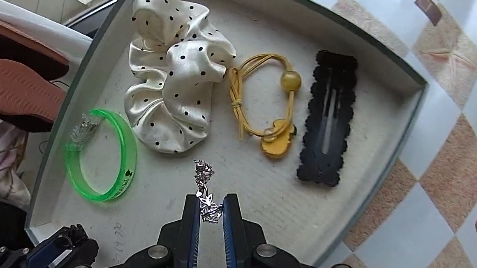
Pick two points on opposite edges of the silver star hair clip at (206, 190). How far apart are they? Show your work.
Real size ≈ 3.4 cm
Edges: (200, 160), (213, 222)
Size in pixels = √((213 - 200)² + (222 - 160)²) = 63 px
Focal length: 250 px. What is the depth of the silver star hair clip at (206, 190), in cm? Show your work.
Depth = focal length · real size / size in pixels = 250 · 3.4 / 63 = 13.5 cm
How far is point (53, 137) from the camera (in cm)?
18.8
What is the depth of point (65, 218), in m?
0.22
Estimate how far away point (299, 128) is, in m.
0.15
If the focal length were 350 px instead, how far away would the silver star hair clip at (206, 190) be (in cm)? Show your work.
Depth = focal length · real size / size in pixels = 350 · 3.4 / 63 = 18.9 cm
